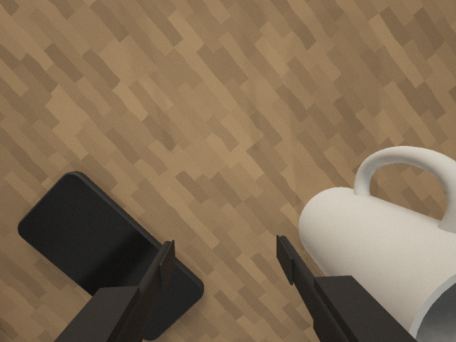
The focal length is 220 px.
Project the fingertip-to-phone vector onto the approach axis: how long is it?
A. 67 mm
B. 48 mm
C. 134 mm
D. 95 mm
B
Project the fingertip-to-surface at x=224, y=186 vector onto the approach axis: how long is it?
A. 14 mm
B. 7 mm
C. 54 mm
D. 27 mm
C
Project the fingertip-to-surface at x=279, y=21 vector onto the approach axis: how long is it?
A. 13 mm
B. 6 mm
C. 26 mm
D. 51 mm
D
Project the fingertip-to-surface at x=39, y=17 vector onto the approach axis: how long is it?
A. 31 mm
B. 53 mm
B
